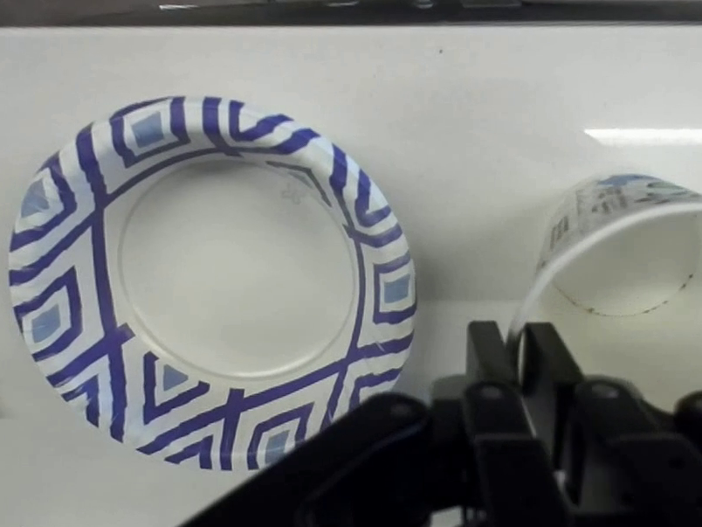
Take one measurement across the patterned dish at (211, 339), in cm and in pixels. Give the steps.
True size ~ 14.7 cm
Edges: (46, 377), (367, 176)
Size in the image = sqrt((367 - 46)**2 + (377 - 176)**2) = 379 px
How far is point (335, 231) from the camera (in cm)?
26.1
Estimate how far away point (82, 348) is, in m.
0.254
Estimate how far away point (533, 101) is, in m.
0.248
